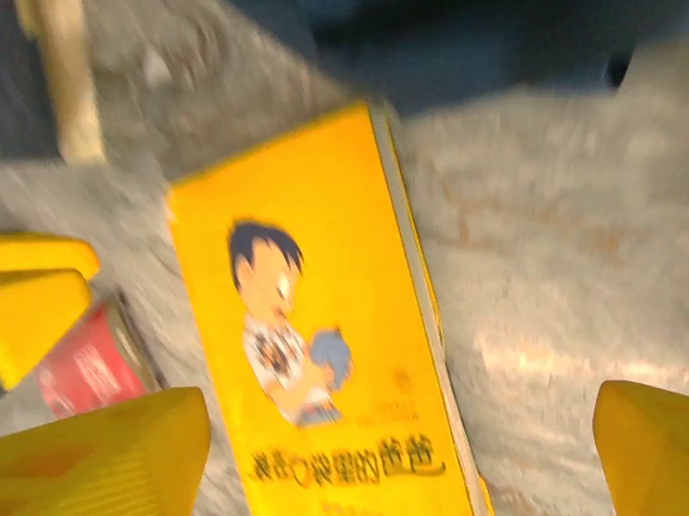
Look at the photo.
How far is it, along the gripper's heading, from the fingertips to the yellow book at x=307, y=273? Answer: About 10.9 centimetres, forward only.
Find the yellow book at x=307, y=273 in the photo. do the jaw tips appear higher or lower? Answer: The jaw tips are lower in the photo.
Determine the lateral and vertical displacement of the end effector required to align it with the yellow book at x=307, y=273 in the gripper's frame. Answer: It's 4.0 centimetres left and 3.8 centimetres down.
